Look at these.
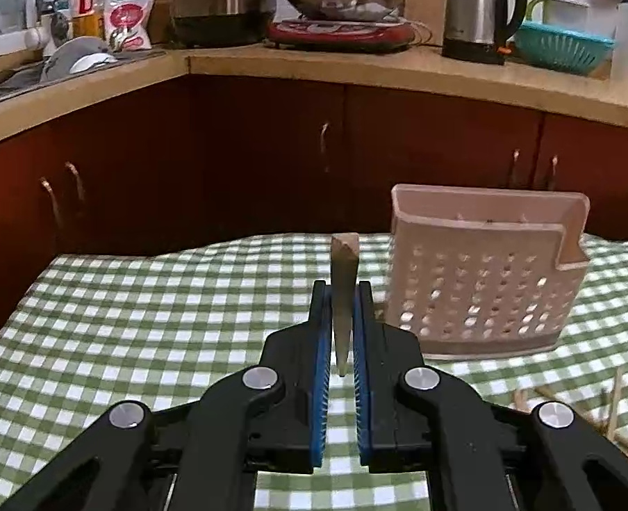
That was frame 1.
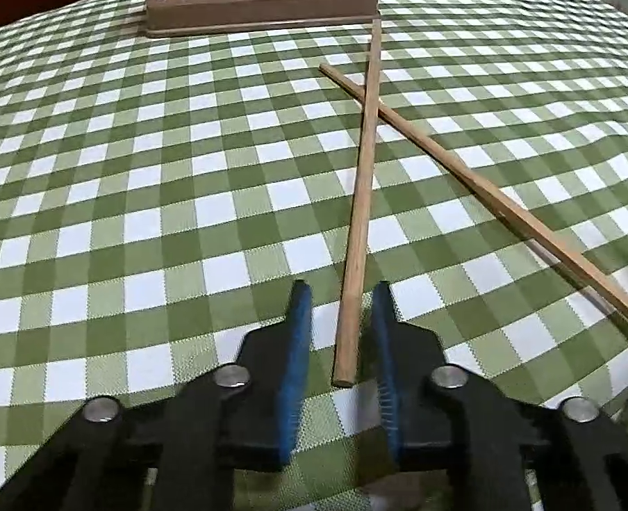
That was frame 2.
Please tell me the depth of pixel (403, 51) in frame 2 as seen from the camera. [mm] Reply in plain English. 259 mm.
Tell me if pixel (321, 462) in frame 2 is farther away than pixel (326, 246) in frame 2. No
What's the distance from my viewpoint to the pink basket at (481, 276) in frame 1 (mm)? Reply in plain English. Estimated at 326 mm.
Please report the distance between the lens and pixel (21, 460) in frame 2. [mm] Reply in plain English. Its depth is about 93 mm.
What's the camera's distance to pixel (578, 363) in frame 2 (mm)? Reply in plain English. Roughly 116 mm.
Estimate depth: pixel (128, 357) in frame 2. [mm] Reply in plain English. Approximately 121 mm.
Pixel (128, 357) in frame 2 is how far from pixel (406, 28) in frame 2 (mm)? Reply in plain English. I'd say 291 mm.
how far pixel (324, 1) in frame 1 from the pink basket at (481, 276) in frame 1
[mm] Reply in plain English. Roughly 775 mm.
